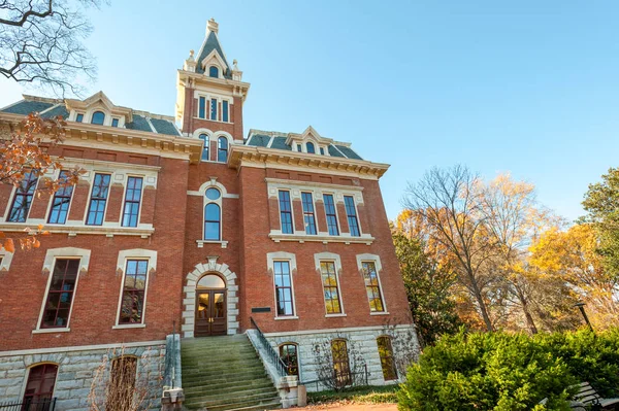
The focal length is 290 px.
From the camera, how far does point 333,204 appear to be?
18.6m

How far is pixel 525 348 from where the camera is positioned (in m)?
5.82

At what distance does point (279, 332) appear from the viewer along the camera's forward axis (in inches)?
550

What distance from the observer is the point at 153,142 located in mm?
15617

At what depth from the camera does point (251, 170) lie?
57.2ft

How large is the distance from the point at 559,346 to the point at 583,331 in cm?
143

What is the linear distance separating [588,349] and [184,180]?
1712 cm

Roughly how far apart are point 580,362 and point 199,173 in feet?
58.2

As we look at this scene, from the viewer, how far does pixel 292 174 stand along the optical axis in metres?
18.4

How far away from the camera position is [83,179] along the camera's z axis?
14.0 metres

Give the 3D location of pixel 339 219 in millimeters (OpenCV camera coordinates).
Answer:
(1900, 901, 18219)

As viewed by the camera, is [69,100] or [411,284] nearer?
[69,100]

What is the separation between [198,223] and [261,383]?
906 cm

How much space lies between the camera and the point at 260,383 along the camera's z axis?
1019 centimetres

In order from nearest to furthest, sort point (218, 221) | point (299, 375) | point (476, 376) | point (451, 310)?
point (476, 376)
point (299, 375)
point (218, 221)
point (451, 310)

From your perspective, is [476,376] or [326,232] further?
[326,232]

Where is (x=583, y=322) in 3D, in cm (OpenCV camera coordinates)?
(2053, 881, 2188)

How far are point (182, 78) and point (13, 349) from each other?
1640 centimetres

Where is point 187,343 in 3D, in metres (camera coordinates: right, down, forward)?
(-5.24, 5.92, 12.51)

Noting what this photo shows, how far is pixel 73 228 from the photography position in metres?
12.9

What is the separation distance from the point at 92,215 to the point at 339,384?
44.9ft

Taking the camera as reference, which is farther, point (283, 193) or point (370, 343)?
point (283, 193)

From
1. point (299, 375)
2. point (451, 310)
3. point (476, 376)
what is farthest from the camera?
point (451, 310)
